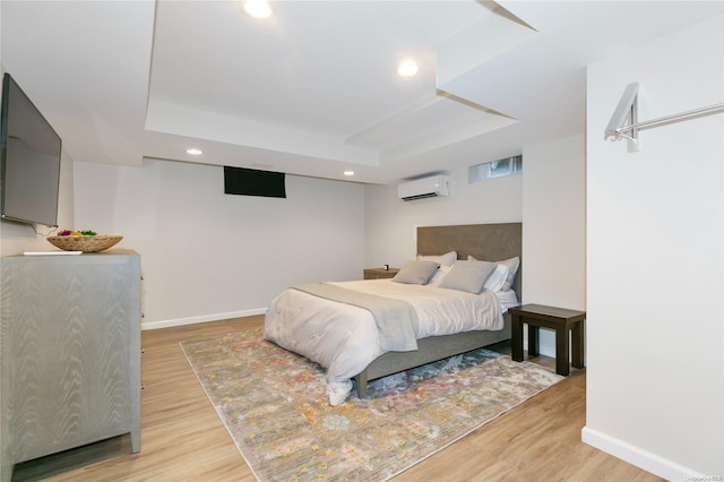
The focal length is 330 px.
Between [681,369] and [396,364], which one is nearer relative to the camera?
[681,369]

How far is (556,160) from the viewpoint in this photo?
11.4 ft

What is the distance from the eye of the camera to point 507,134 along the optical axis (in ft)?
10.7

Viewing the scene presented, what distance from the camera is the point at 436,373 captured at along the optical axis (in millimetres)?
3068

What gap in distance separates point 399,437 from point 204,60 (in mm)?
2857

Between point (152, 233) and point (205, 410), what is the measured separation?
3.16 m

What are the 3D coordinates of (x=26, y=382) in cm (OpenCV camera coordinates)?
(-170, 72, 170)

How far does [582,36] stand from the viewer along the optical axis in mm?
1679

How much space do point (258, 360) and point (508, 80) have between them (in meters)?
3.24

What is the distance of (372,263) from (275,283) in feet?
6.23

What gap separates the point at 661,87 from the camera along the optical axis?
1.71 metres

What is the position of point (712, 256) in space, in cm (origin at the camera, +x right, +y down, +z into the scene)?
(163, 7, 156)

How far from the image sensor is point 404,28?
201 cm

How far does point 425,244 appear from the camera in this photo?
5.18m

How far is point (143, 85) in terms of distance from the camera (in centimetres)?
220

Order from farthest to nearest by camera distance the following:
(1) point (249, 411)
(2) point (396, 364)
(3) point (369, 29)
(2) point (396, 364), (1) point (249, 411), (3) point (369, 29)

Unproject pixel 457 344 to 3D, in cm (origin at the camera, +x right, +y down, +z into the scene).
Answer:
(94, 102, 329)

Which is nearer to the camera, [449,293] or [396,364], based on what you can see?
[396,364]

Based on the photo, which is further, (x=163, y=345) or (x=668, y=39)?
(x=163, y=345)

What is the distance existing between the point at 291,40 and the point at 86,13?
3.42ft

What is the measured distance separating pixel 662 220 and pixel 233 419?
2810mm

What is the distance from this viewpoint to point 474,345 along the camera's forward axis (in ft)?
11.3

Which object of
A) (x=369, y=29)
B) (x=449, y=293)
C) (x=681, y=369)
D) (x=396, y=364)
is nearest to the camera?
(x=681, y=369)
